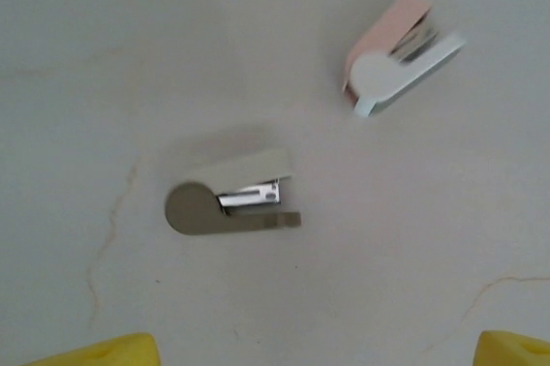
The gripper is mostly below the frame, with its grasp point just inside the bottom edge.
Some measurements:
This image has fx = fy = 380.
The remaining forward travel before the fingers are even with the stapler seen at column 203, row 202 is 9.9 centimeters.
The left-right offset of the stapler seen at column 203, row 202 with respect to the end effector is 5.4 centimeters to the left.
